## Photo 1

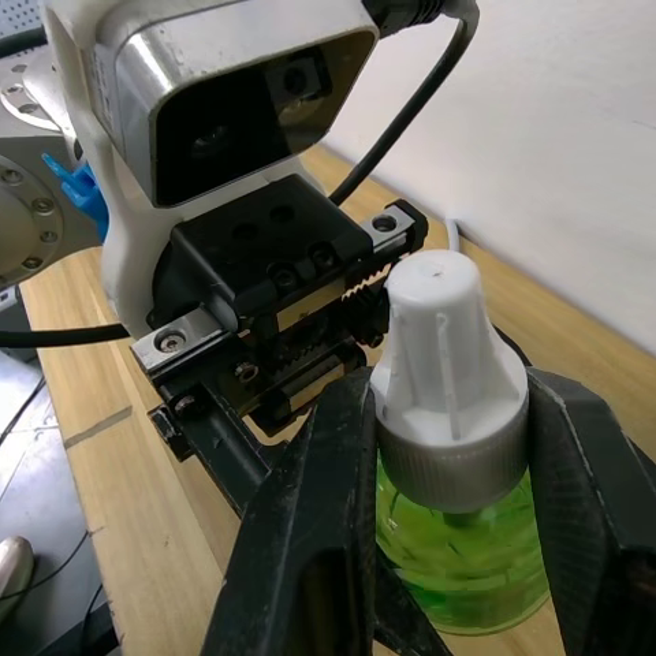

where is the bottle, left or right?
right
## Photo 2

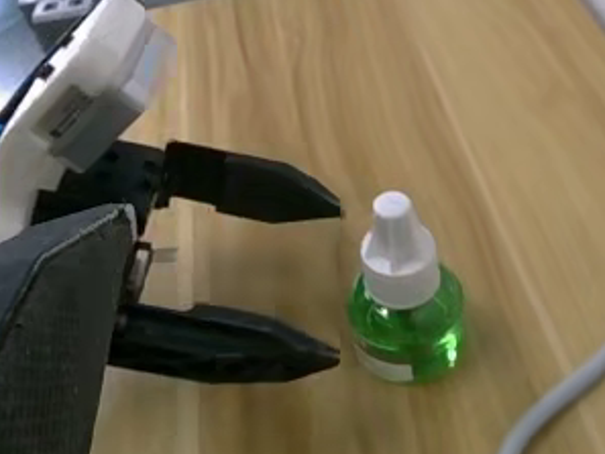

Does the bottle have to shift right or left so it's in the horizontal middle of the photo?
left
